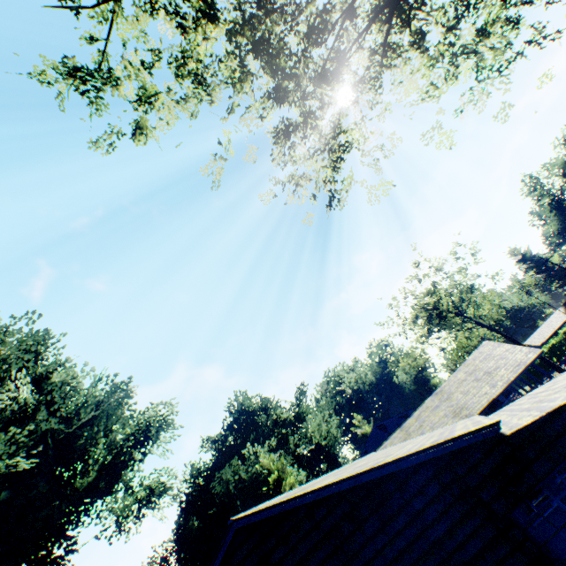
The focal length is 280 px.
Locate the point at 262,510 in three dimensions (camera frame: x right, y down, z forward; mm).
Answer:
(-514, 5633, 7000)

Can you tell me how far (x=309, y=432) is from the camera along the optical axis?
137 feet

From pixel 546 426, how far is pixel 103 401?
32991 millimetres

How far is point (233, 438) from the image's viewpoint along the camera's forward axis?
162 ft

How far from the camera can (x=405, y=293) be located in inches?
1703

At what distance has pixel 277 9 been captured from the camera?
942 cm

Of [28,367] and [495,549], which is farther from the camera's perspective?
[28,367]

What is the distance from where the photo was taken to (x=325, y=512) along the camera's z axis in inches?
270

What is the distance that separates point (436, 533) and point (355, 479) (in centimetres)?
176

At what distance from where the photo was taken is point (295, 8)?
960cm

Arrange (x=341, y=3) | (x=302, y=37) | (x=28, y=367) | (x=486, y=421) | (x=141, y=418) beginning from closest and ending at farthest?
1. (x=486, y=421)
2. (x=302, y=37)
3. (x=341, y=3)
4. (x=28, y=367)
5. (x=141, y=418)

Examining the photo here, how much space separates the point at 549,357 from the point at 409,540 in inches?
2553

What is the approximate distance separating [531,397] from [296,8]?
15.4 metres

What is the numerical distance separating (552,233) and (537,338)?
32354 mm

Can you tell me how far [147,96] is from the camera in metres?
8.37

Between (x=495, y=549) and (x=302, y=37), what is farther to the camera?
(x=302, y=37)

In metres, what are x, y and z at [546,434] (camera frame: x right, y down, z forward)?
(4.79, 2.76, 5.15)

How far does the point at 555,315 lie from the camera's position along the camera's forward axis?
219 ft

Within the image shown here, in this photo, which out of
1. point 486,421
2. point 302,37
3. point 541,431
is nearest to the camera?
point 541,431

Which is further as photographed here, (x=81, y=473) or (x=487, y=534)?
(x=81, y=473)

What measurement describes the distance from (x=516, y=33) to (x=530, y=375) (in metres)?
15.8

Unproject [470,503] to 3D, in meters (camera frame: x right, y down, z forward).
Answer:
(3.75, 4.42, 5.67)

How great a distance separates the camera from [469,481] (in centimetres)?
543
